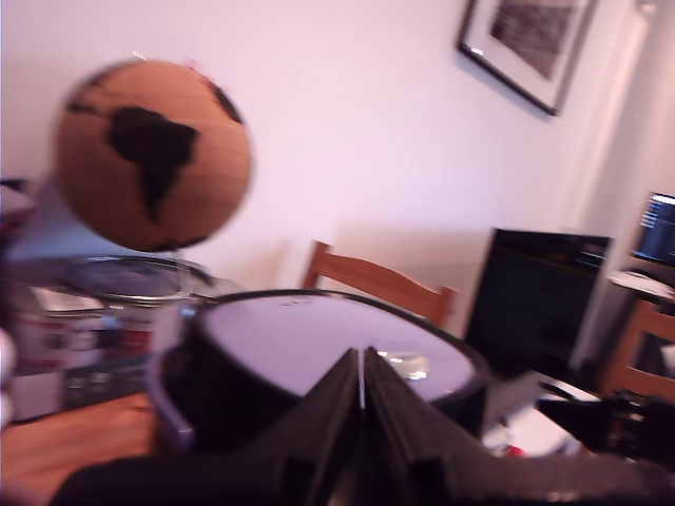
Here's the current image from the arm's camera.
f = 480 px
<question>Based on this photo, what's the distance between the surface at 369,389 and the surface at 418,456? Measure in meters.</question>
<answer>0.033 meters</answer>
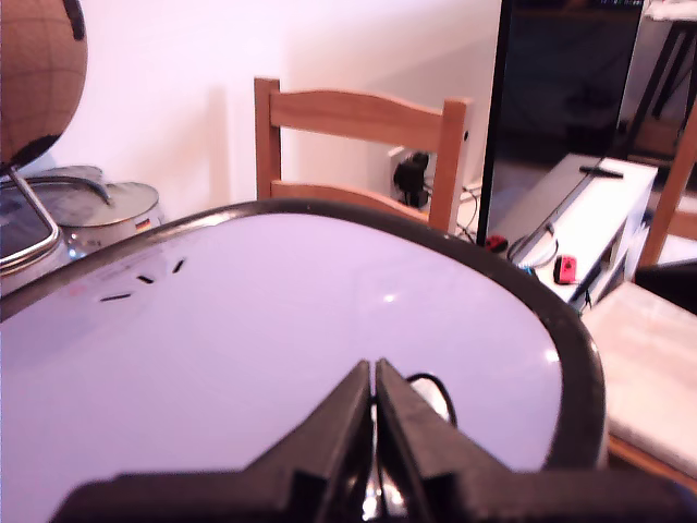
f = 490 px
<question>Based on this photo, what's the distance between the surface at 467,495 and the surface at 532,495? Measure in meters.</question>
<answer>0.007 meters</answer>
